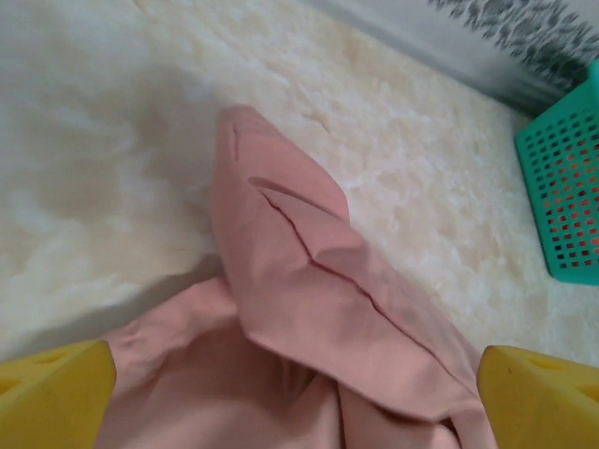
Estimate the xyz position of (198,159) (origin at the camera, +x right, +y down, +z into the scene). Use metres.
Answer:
(-0.059, -0.043, 0.231)

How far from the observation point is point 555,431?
0.224ft

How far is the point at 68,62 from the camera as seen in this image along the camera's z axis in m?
0.20

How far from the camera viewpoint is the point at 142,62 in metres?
0.23

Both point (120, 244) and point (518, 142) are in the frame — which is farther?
point (518, 142)

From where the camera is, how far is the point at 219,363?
0.639 ft

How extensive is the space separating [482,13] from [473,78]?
101 millimetres

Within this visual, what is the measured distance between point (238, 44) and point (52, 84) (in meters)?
0.13

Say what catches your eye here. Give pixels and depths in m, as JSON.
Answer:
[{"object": "teal basket", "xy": [565, 196], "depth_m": 0.411}, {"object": "pink shorts", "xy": [309, 281], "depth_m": 0.167}]

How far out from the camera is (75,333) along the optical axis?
0.573ft

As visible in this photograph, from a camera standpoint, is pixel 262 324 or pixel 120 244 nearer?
pixel 262 324

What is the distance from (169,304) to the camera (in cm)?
19.0

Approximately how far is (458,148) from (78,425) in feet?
1.35

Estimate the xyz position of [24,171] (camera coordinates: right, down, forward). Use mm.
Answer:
(-132, -28, 179)

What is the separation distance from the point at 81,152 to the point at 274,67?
0.16 m

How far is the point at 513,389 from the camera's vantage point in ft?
0.27

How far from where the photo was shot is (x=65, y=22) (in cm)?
20.7

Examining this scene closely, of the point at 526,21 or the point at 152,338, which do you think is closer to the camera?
the point at 152,338
